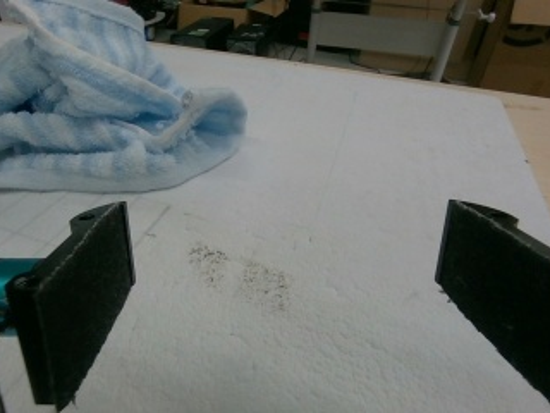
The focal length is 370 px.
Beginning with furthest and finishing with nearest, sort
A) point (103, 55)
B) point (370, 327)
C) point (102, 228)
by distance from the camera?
point (103, 55), point (370, 327), point (102, 228)

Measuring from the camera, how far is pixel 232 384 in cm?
12.5

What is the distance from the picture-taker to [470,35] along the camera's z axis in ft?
7.254

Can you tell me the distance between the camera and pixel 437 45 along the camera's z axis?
1.752 meters

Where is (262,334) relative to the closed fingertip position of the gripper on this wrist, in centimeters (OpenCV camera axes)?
(-0.5, 4.2, 2.8)

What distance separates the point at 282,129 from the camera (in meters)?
0.275

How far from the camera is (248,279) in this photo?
0.161 metres

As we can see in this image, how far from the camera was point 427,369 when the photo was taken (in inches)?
5.36

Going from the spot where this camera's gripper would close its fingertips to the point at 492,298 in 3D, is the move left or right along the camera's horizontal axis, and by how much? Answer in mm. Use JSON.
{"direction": "right", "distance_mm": 47}

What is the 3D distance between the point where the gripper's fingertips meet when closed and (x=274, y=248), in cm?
6.6

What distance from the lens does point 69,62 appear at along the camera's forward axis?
18.7 cm

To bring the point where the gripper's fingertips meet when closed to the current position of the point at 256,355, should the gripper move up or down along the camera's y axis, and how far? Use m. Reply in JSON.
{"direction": "down", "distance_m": 0.047}

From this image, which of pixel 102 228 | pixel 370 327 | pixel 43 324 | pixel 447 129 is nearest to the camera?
pixel 43 324

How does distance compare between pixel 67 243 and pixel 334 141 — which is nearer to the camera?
pixel 67 243

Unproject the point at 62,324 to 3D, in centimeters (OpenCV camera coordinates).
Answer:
(-3.9, 2.1, 6.5)

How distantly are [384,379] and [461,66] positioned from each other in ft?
8.514

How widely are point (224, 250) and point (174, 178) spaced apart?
6.5 cm

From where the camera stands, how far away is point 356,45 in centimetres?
183.8

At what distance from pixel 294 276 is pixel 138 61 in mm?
170

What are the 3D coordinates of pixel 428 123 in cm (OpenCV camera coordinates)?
(12.0, -6.5, 30.2)

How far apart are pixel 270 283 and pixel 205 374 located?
4.8 centimetres

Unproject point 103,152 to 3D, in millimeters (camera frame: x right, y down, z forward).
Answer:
(-97, -31, 205)

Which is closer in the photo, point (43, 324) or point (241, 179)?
point (43, 324)

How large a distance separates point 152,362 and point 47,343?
0.075 metres

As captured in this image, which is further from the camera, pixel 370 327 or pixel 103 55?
pixel 103 55

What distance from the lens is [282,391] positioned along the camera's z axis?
125 mm

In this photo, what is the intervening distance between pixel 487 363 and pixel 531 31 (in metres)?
2.256
